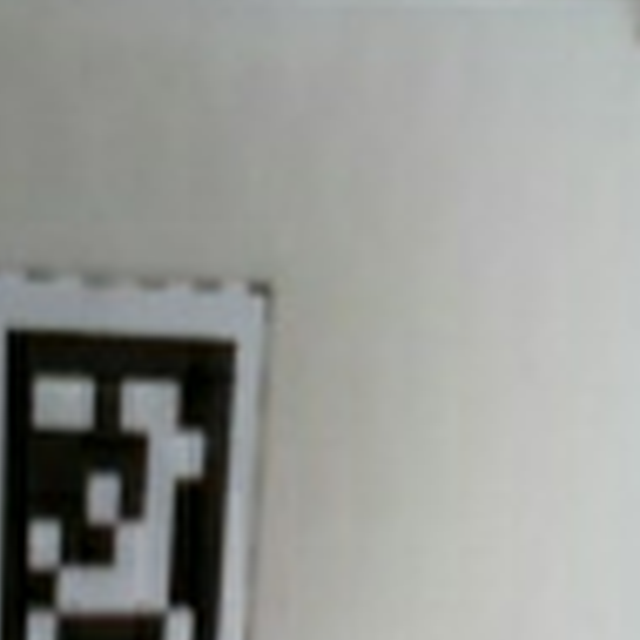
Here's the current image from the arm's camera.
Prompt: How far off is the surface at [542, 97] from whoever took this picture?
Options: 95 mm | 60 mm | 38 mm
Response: 95 mm

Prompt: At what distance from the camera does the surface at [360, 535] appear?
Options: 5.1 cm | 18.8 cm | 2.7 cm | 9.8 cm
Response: 9.8 cm

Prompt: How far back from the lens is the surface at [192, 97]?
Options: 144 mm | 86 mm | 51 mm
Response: 86 mm

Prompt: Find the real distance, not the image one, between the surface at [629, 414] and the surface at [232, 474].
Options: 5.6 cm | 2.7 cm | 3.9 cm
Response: 3.9 cm

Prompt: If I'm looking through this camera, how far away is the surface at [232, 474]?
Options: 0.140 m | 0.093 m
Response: 0.093 m

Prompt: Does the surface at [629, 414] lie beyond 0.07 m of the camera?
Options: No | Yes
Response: Yes

